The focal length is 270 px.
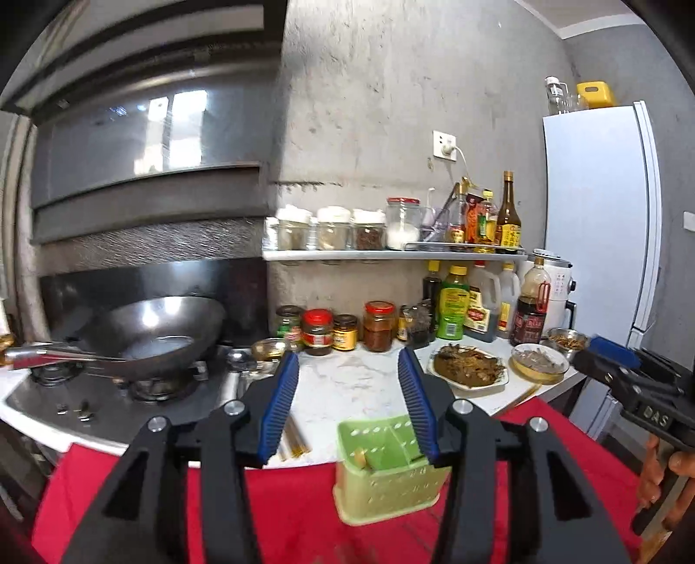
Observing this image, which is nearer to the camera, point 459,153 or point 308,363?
point 308,363

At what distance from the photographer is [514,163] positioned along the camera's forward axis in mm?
790

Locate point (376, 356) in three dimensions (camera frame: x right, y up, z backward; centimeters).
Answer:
(8.1, -17.7, -72.1)

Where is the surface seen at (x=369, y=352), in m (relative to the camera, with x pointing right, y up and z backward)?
(0.064, -0.169, -0.744)

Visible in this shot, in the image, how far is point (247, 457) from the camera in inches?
2.47

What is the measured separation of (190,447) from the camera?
0.061m

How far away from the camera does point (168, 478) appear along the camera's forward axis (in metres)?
0.047

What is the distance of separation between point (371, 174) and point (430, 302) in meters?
0.413

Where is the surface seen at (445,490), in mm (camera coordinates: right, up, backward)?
(145, -291, -294)

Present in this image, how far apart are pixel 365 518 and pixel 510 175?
3.091 ft

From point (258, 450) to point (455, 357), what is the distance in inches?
25.99

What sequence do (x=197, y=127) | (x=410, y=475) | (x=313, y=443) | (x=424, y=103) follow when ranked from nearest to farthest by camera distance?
(x=410, y=475) < (x=313, y=443) < (x=197, y=127) < (x=424, y=103)

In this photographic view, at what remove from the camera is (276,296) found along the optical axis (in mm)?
719

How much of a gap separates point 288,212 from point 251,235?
0.495 ft

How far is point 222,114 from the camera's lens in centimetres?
49.6

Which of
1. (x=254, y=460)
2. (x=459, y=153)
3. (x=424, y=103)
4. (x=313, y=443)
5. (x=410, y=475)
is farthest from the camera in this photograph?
(x=459, y=153)

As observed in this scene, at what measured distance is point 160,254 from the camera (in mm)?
599

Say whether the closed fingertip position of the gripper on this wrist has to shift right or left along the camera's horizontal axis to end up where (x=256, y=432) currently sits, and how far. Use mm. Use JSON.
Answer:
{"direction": "left", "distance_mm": 27}

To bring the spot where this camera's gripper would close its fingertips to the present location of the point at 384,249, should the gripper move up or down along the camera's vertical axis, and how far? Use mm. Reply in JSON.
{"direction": "up", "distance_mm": 141}

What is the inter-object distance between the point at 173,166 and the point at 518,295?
3.534 ft

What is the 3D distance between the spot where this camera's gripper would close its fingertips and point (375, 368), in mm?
561

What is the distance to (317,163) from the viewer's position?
64.9cm

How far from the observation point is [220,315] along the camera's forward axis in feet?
1.721

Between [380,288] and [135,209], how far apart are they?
740mm

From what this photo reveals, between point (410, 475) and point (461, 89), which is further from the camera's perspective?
point (461, 89)

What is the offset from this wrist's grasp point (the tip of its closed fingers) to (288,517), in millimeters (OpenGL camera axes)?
(-76, -261, -121)

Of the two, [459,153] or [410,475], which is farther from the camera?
[459,153]
